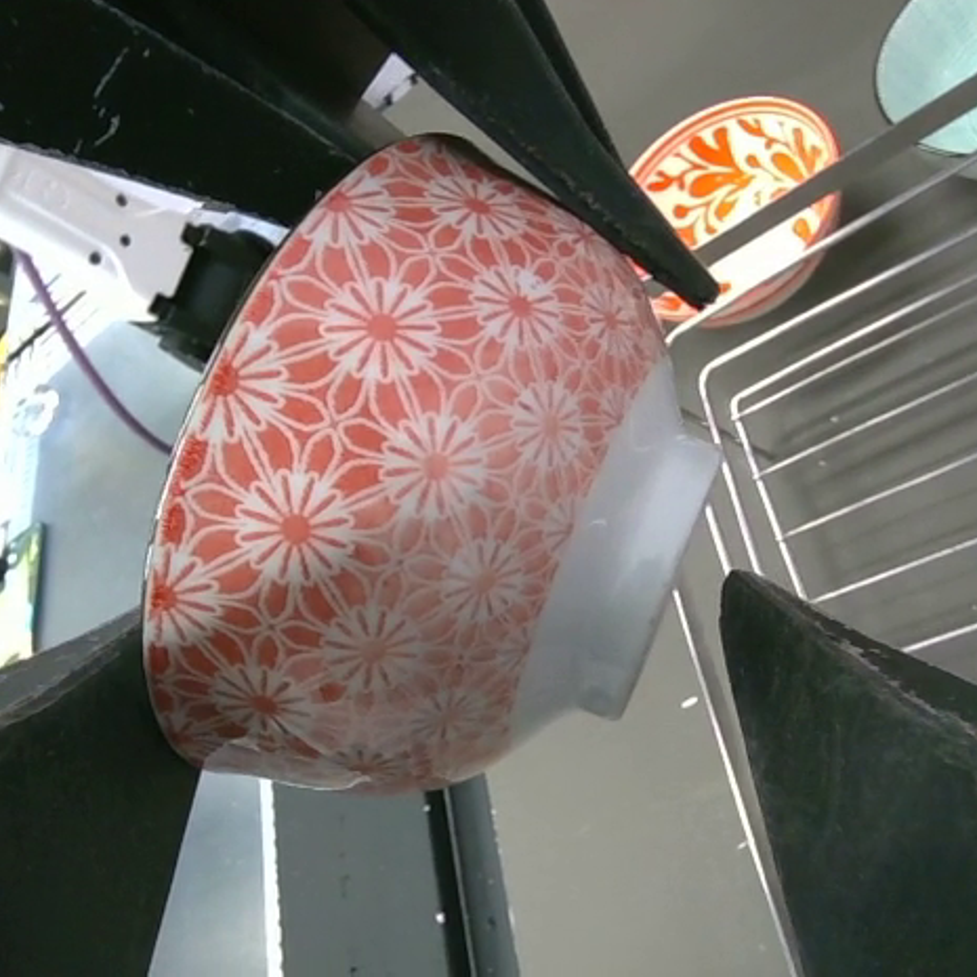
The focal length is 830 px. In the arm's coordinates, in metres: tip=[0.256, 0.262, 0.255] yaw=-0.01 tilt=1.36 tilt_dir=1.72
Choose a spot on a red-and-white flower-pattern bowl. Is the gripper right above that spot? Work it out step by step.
Red-and-white flower-pattern bowl: at (438, 484)
Where the gripper would land: (475, 591)
Offset right in the picture: about 0.028 m (measured in the arm's xy plane; from this camera angle, the point appears left of the landing spot)
Offset up in the picture: about -0.003 m
Picture right, in the arm's axes = (cos(yaw), sin(yaw)) = (cos(-0.01), sin(-0.01)) = (1.000, -0.010)
Picture up, in the arm's axes = (-sin(yaw), cos(yaw)) = (0.010, 1.000)
Move = offset right * picture right + offset up * picture up = 0.028 * (1.000, -0.010) + (-0.003) * (0.010, 1.000) = (0.028, -0.003) m
Goal = tip + move = (0.256, 0.262) + (0.028, -0.003) = (0.284, 0.259) m
Length of the move = sqrt(0.028^2 + (-0.003)^2) = 0.028 m
Lined up (within 0.02 m)? 0.028 >= 0.02, so no
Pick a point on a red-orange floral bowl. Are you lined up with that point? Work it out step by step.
Red-orange floral bowl: at (732, 158)
Where the gripper would land: (475, 591)
Offset right in the picture: about 0.008 m
Offset up in the picture: about 0.274 m
Picture right, in the arm's axes = (cos(yaw), sin(yaw)) = (cos(-0.01), sin(-0.01)) = (1.000, -0.010)
Picture up, in the arm's axes = (-sin(yaw), cos(yaw)) = (0.010, 1.000)
Move = offset right * picture right + offset up * picture up = 0.008 * (1.000, -0.010) + 0.274 * (0.010, 1.000) = (0.011, 0.274) m
Goal = tip + move = (0.256, 0.262) + (0.011, 0.274) = (0.267, 0.536) m
Length of the move = sqrt(0.011^2 + 0.274^2) = 0.274 m
Lined up (within 0.02 m)? 0.274 >= 0.02, so no
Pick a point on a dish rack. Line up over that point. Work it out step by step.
Dish rack: at (942, 429)
Where the gripper would land: (475, 591)
Offset right in the picture: about 0.068 m
Offset up in the picture: about 0.119 m
Picture right, in the arm's axes = (cos(yaw), sin(yaw)) = (cos(-0.01), sin(-0.01)) = (1.000, -0.010)
Picture up, in the arm's axes = (-sin(yaw), cos(yaw)) = (0.010, 1.000)
Move = offset right * picture right + offset up * picture up = 0.068 * (1.000, -0.010) + 0.119 * (0.010, 1.000) = (0.069, 0.118) m
Goal = tip + move = (0.256, 0.262) + (0.069, 0.118) = (0.325, 0.380) m
Length of the move = sqrt(0.069^2 + 0.118^2) = 0.137 m
Lined up before the move (within 0.02 m)? 0.137 >= 0.02, so no
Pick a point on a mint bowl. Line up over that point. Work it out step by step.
Mint bowl: at (969, 15)
Where the gripper would land: (475, 591)
Offset right in the picture: about 0.119 m
Offset up in the picture: about 0.288 m
Picture right, in the arm's axes = (cos(yaw), sin(yaw)) = (cos(-0.01), sin(-0.01)) = (1.000, -0.010)
Picture up, in the arm's axes = (-sin(yaw), cos(yaw)) = (0.010, 1.000)
Move = offset right * picture right + offset up * picture up = 0.119 * (1.000, -0.010) + 0.288 * (0.010, 1.000) = (0.122, 0.287) m
Goal = tip + move = (0.256, 0.262) + (0.122, 0.287) = (0.378, 0.549) m
Length of the move = sqrt(0.122^2 + 0.287^2) = 0.312 m
Lined up before the move (within 0.02 m)? 0.312 >= 0.02, so no
